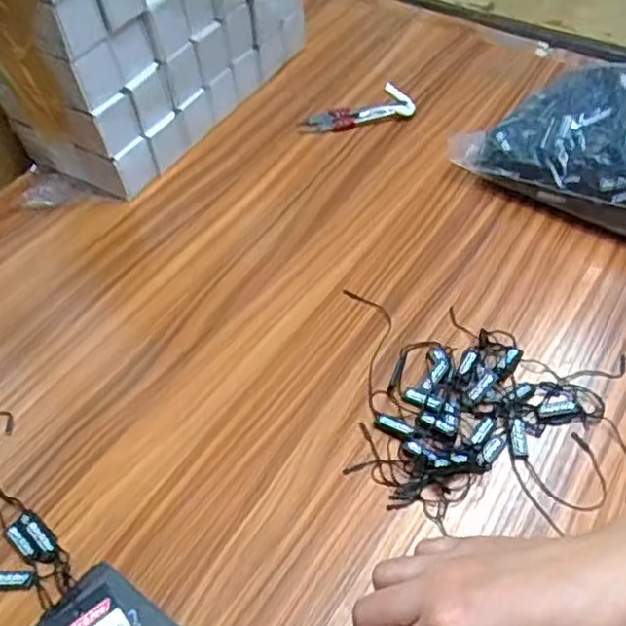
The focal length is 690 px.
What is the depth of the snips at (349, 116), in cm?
64.9
